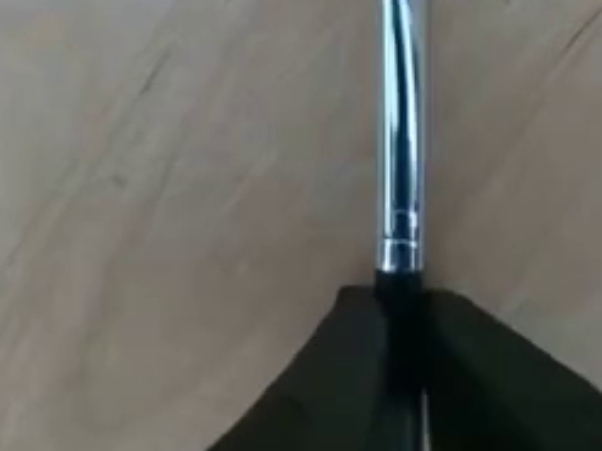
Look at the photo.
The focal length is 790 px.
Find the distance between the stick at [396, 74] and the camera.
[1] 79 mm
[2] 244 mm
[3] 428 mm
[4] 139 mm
1
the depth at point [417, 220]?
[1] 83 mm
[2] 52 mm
1
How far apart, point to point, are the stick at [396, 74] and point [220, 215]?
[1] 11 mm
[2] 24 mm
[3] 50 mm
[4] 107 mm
2
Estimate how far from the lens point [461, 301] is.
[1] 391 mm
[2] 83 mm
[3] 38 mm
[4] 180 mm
2
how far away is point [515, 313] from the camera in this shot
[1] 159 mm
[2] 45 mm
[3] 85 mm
3
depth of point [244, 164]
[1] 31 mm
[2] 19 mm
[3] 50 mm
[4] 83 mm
4
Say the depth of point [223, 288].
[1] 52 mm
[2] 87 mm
2
